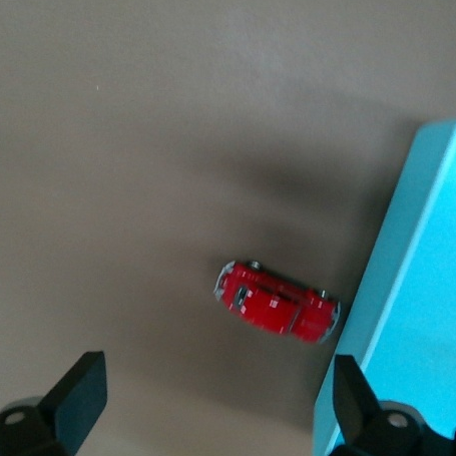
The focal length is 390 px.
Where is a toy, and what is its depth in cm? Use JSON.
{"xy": [277, 304], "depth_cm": 32.8}
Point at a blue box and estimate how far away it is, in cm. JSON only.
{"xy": [454, 334], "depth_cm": 36.1}
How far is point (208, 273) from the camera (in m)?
0.370
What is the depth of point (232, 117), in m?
0.330
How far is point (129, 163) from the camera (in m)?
0.349
